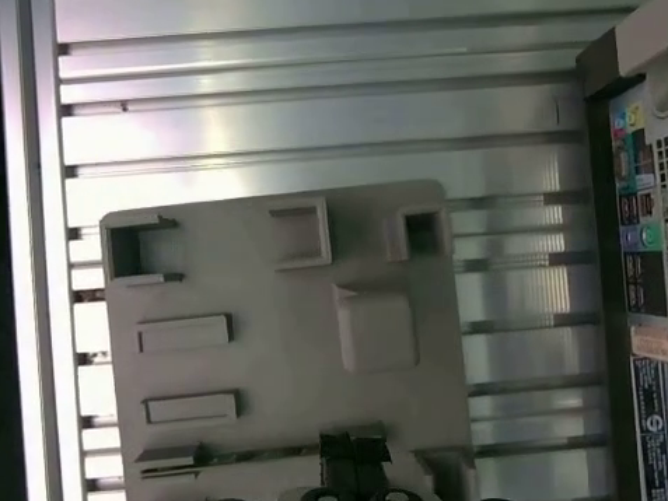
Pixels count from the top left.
Question: What is the distance between the camera and point (144, 410)?
Answer: 12.8 inches

Question: how far apart the grey tray at (277, 325) and point (388, 115)
Answer: 5.9 inches

Question: Determine whether the grey tray at (277, 325) is positioned at a distance of less than 6 inches from the camera.
Answer: no

Question: Estimate the camera's range to point (639, 286).
Answer: 13.1 inches

